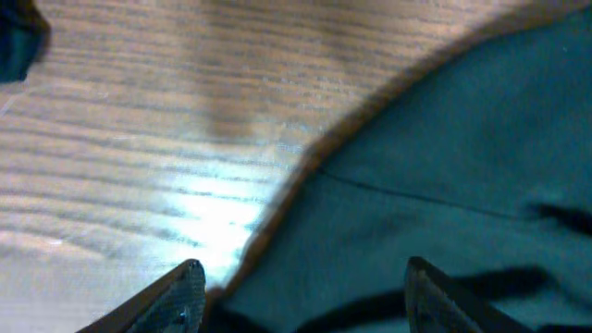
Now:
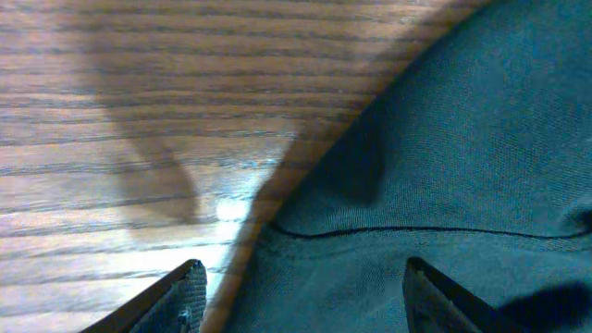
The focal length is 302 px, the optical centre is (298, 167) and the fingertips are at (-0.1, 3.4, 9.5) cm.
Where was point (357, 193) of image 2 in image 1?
[378, 160]
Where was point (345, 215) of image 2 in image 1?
[367, 174]
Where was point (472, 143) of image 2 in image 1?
[458, 137]
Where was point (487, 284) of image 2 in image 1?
[463, 252]
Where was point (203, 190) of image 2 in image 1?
[272, 141]
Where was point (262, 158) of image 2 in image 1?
[315, 126]
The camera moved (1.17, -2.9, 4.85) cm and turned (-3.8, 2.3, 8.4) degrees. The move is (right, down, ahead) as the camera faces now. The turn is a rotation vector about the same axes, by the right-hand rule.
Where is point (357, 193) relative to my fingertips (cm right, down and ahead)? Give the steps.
Match in image 1: (378, 160)
Lens distortion: small
With the camera's turn undone = (378, 160) rotated by (3.8, -2.3, -8.4) degrees = (362, 129)
Shift in y = 129 - 193 = -64 px
Pixels from centre = 129 - 167 = -38 px
Depth = (focal length * move down - pixels from centre * move ahead) / shift = (302 * (-2.9) - (-38) * 4.85) / (-64) = (-875.8 - (-184.3)) / (-64) = -691.5 / (-64) = 10.8 cm
Right of the camera = (x - centre x) * depth / focal length = (357 - 298) * 10.8 / 302 = 2.1 cm
Down from the camera = (y - centre y) * depth / focal length = (193 - 167) * 10.8 / 302 = 0.9 cm
Offset = (right, down, depth) - fingertips = (2.1, 0.9, 10.8) - (-0.1, 3.4, 9.5) = (2.2, -2.5, 1.3) cm
Is that point where the fingertips would close? no
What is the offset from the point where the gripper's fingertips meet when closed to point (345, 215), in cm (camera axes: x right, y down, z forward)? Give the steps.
Match in image 1: (367, 174)
Lens distortion: small
With the camera's turn undone = (367, 174) rotated by (3.8, -2.3, -8.4) degrees = (353, 145)
Shift in y = 145 - 215 = -70 px
Pixels from centre = 145 - 167 = -22 px
Depth = (focal length * move down - pixels from centre * move ahead) / shift = (302 * (-2.9) - (-22) * 4.85) / (-70) = (-875.8 - (-106.7)) / (-70) = -769.1 / (-70) = 11.0 cm
Right of the camera = (x - centre x) * depth / focal length = (345 - 298) * 11.0 / 302 = 1.7 cm
Down from the camera = (y - centre y) * depth / focal length = (215 - 167) * 11.0 / 302 = 1.7 cm
Offset = (right, down, depth) - fingertips = (1.7, 1.7, 11.0) - (-0.1, 3.4, 9.5) = (1.8, -1.7, 1.5) cm
Is that point where the fingertips would close? no
